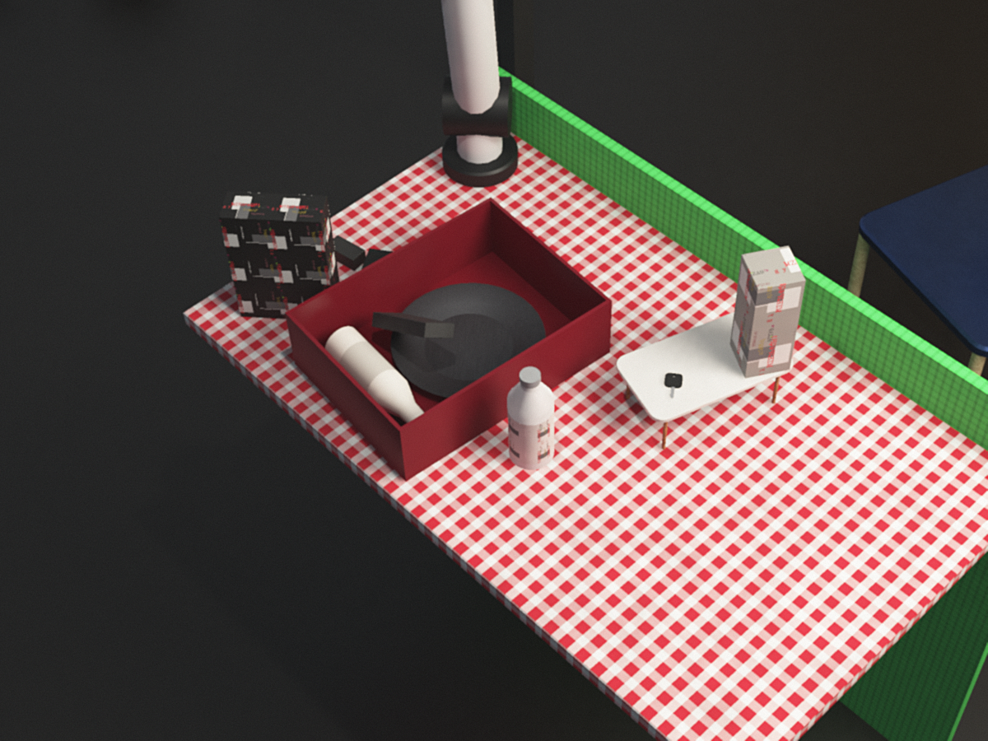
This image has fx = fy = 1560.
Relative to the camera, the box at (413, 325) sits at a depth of 7.8ft.
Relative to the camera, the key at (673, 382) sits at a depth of 7.6ft.
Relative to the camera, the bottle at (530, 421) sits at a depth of 7.3ft.
